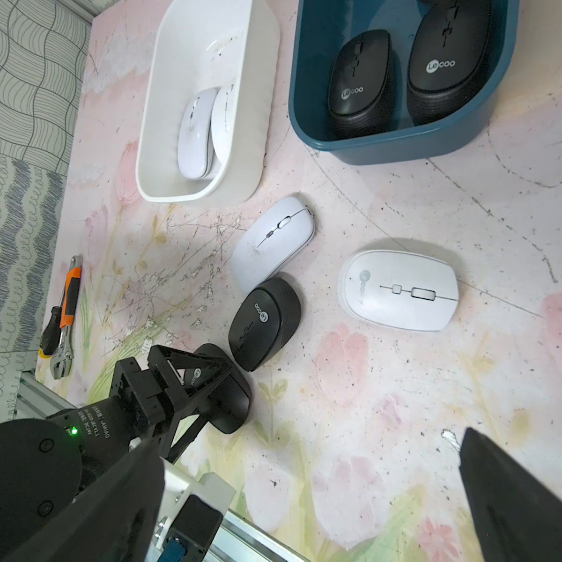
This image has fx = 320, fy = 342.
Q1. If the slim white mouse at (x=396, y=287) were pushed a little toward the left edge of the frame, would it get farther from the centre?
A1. no

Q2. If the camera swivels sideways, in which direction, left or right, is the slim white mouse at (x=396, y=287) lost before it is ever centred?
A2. left

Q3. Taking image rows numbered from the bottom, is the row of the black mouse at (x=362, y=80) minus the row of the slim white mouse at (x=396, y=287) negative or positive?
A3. positive

